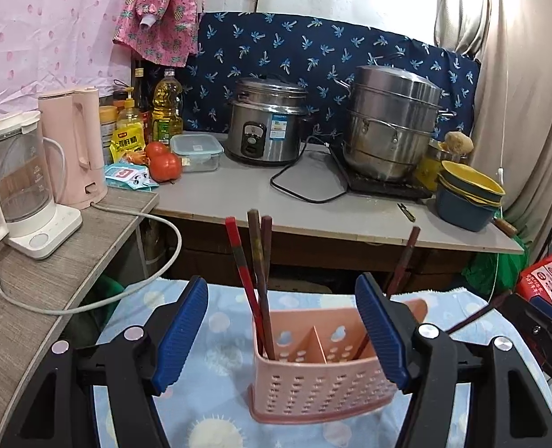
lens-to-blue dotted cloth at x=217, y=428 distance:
24.7 cm.
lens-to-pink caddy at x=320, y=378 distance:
21.2 cm.
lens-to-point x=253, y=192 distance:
69.4 cm.
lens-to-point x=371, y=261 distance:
76.7 cm.
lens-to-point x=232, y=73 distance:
94.6 cm.
